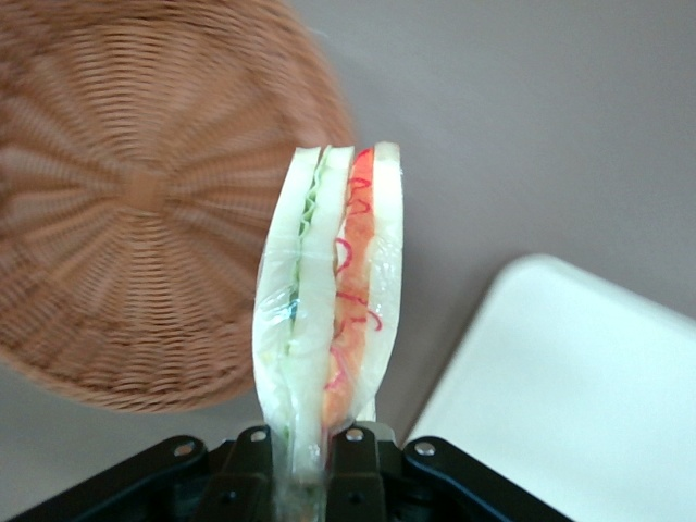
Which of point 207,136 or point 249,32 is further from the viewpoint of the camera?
point 207,136

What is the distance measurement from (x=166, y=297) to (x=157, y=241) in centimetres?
4.2

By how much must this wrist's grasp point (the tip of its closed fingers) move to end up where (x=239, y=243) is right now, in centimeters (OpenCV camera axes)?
(-6.7, -6.9, 13.6)

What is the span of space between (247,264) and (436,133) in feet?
0.531

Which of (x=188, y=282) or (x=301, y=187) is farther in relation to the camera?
(x=188, y=282)

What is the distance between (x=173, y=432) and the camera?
351 mm

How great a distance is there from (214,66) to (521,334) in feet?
0.940

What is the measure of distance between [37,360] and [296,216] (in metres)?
0.246

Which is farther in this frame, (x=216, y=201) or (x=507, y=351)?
(x=507, y=351)

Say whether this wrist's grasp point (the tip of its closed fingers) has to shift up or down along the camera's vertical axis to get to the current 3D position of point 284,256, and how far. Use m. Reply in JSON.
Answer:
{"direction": "up", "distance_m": 0.056}

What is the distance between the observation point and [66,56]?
0.278m

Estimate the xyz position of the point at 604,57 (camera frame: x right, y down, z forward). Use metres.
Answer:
(0.167, -0.138, 0.276)

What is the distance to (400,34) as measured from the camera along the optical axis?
0.910ft

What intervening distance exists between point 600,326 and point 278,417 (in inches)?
11.02

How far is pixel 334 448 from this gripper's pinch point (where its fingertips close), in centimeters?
5.2

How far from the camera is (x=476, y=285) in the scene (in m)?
0.312

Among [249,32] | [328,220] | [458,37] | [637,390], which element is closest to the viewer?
[328,220]

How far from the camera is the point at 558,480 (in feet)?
1.126

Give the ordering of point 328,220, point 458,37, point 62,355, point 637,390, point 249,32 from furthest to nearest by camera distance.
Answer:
point 637,390
point 62,355
point 458,37
point 249,32
point 328,220

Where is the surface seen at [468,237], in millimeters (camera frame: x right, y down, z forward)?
(85, -21, 305)

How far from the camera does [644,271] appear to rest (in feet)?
1.001

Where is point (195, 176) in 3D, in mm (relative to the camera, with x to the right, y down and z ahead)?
(-108, -62, 291)

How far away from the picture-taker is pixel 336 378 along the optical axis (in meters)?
0.131

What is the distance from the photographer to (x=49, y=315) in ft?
1.003

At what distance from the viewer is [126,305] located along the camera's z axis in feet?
1.035

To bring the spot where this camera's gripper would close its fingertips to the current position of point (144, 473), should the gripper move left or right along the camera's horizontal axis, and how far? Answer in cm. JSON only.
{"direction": "left", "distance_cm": 3.7}

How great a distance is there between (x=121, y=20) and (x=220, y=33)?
0.068 m
